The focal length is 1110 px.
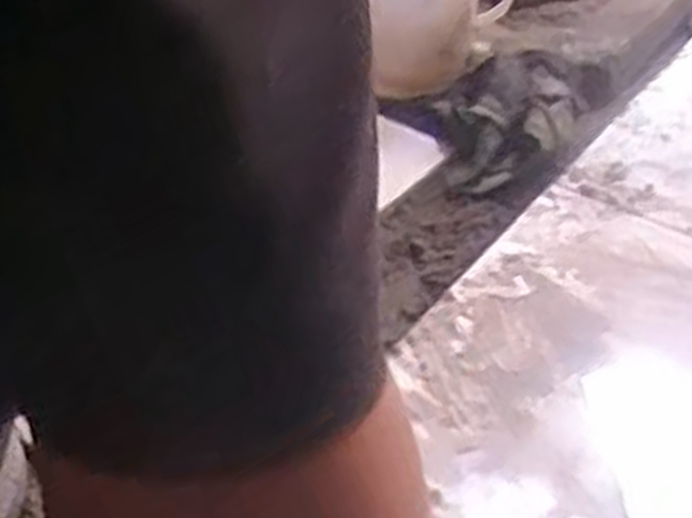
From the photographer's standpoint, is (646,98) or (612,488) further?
(646,98)

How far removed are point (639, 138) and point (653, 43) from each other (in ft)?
0.733

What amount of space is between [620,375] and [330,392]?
16.82 inches

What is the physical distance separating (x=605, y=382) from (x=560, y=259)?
121 millimetres

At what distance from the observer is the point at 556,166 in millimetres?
803

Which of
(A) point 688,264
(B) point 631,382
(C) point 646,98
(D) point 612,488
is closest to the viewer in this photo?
(D) point 612,488

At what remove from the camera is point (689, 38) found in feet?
3.434

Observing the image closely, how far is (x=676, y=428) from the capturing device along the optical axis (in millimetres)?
591

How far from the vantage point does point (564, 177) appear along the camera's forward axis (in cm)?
78.0

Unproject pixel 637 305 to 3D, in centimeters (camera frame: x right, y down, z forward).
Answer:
(17.8, 2.8, 67.3)

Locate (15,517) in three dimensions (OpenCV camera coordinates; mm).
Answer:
(-162, 126, 554)

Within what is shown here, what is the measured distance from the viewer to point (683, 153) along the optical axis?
82.5 centimetres

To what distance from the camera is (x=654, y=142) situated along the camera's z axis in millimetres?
845

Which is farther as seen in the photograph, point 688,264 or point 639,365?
point 688,264

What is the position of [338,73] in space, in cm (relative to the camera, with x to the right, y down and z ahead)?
(-0.1, -3.5, 21.1)

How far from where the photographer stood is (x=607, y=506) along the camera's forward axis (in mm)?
542

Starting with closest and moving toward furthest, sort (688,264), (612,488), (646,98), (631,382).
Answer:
(612,488) < (631,382) < (688,264) < (646,98)

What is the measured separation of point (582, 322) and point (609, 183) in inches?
6.84

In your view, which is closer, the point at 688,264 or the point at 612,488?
the point at 612,488

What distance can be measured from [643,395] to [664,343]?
5.8cm

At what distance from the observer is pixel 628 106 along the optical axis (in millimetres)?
889

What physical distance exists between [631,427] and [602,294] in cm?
11.2

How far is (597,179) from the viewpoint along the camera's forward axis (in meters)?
0.797
